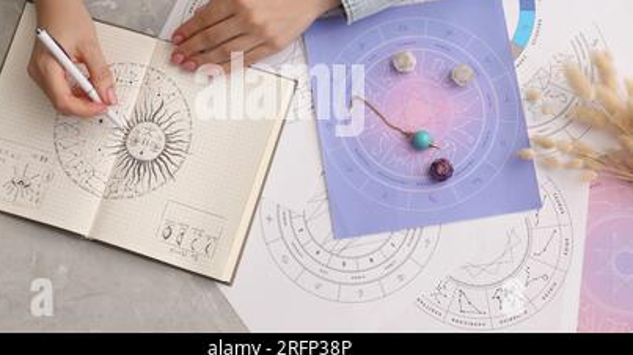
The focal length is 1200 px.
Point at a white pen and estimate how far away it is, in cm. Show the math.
Location: (74, 71)
Endpoints: (36, 29), (123, 128)
Size in pixels = √((123 - 36)² + (128 - 29)²) = 132 px
Real size ≈ 12.4 cm
Distance from the camera = focal length × real size / size in pixels = 1200 × 12.4 / 132 = 112.7 cm
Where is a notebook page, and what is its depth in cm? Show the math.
Location: (189, 170)
Endpoints: (157, 258), (223, 79)
Size in pixels = √((223 - 157)² + (258 - 79)²) = 191 px
Real size ≈ 19.0 cm
Distance from the camera = focal length × real size / size in pixels = 1200 × 19.0 / 191 = 119.4 cm
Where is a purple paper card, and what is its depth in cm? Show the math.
Location: (412, 106)
Endpoints: (412, 5), (431, 222)
Size in pixels = √((431 - 412)² + (222 - 5)²) = 218 px
Real size ≈ 21.8 cm
Distance from the camera = focal length × real size / size in pixels = 1200 × 21.8 / 218 = 120.0 cm
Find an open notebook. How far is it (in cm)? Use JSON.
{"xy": [134, 164], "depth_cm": 119.2}
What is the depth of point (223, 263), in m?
1.18
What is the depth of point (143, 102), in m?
1.20
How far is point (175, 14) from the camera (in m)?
1.23
